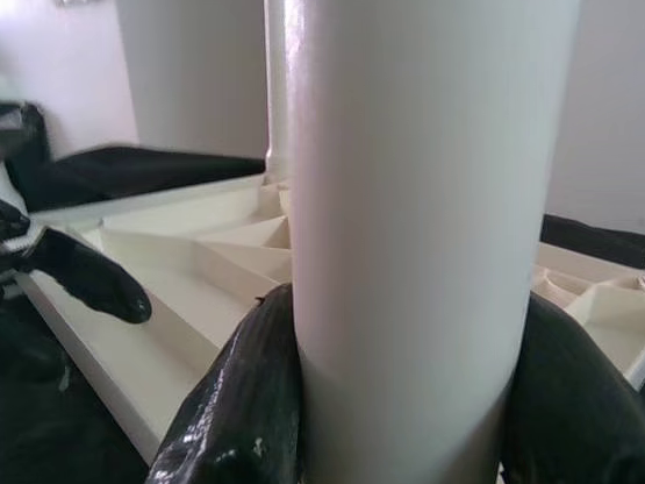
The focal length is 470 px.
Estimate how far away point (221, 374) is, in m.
0.064
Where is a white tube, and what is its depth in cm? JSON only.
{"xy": [427, 91], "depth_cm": 5.3}
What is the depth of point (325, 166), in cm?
5.9
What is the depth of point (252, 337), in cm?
6.9
